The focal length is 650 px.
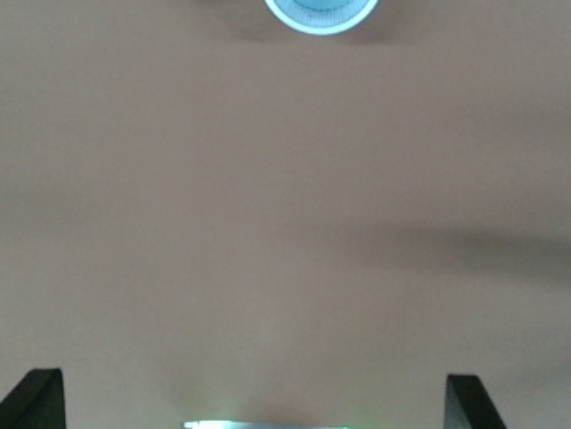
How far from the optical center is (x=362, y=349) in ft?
2.238

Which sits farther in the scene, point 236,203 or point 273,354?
point 273,354

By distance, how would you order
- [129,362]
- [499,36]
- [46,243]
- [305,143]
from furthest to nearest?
1. [129,362]
2. [46,243]
3. [305,143]
4. [499,36]

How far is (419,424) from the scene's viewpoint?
2.355ft

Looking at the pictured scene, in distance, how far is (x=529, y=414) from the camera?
27.73 inches

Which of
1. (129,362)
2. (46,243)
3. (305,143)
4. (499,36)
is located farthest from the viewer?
(129,362)

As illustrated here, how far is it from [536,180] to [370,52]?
0.196 m

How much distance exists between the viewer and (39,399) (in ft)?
0.463

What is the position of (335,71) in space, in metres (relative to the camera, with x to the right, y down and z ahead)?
(0.044, -0.127, 0.563)

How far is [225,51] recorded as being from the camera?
56.2 centimetres

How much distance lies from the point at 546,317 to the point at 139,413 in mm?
443

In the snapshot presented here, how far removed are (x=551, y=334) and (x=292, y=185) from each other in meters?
0.307

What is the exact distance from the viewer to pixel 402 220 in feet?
2.032

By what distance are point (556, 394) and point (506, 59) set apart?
0.365 metres

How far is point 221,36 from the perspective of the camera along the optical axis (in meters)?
0.557

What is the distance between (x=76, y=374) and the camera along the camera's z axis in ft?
2.357

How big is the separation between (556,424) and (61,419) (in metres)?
0.670

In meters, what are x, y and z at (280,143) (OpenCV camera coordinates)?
(-0.004, -0.066, 0.594)

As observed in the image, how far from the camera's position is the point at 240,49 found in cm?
56.1

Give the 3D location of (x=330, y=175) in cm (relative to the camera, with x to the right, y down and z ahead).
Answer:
(4.2, -3.8, 60.5)

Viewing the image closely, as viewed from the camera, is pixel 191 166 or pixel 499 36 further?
pixel 191 166

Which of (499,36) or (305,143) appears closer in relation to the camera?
(499,36)

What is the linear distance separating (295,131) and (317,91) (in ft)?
0.139
